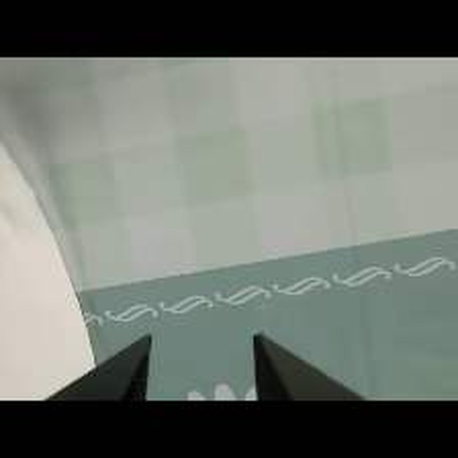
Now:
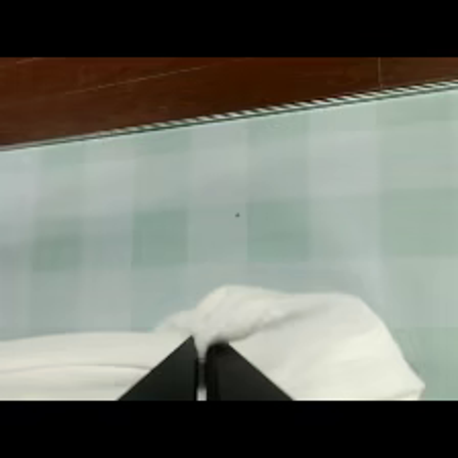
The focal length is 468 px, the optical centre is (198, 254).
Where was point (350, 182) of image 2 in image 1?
out of view
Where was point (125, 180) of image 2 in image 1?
out of view
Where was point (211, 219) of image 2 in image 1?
out of view
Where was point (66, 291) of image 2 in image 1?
out of view
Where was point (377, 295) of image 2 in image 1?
out of view
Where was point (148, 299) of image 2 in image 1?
out of view
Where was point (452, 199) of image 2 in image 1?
out of view
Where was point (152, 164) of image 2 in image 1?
out of view
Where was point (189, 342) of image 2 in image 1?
on the gripper
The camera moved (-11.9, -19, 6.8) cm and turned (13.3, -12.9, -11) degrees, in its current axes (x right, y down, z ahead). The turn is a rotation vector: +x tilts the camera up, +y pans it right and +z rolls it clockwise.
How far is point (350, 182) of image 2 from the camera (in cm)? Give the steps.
Match in image 1: out of view, so can't triangulate
Estimated depth ≈ 28.7 cm
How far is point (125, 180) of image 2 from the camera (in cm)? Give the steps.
Match in image 1: out of view, so can't triangulate
Estimated depth ≈ 33.6 cm
